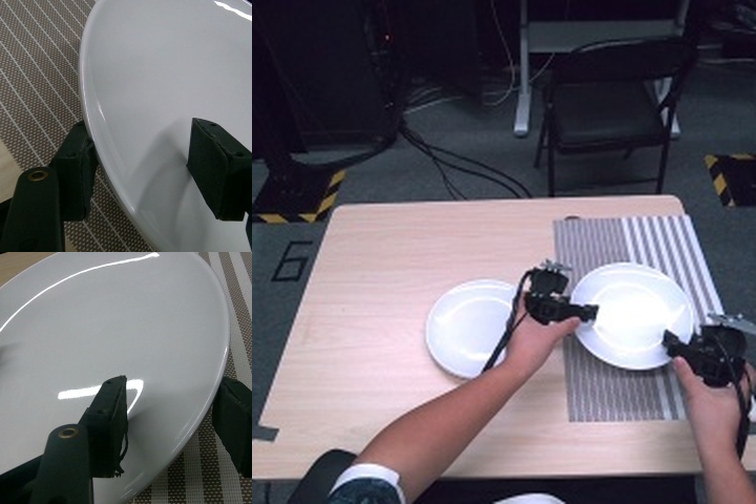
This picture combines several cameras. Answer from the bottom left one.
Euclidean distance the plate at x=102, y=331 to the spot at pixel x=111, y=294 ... 3.2 centimetres
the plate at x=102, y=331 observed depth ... 14.4 centimetres
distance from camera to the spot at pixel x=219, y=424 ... 8.1 centimetres
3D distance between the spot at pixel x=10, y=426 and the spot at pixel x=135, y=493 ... 8.7 centimetres
